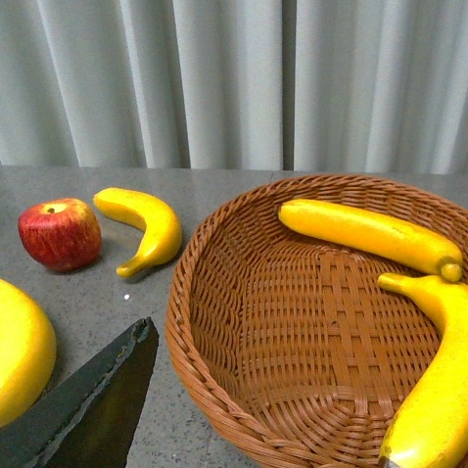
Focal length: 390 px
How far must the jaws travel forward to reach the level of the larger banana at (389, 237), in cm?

23.7 cm

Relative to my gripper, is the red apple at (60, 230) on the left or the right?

left

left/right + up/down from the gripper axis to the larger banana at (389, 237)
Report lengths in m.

0.101 m right and 0.111 m down

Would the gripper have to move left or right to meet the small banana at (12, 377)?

left

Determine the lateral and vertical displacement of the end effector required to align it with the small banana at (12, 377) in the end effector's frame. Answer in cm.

16.8 cm left and 12.4 cm down

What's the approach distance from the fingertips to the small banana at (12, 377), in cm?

8.7 cm

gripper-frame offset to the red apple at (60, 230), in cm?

20.5 cm left, 10.6 cm down and 24.0 cm forward

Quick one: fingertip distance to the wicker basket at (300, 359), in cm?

19.2 cm

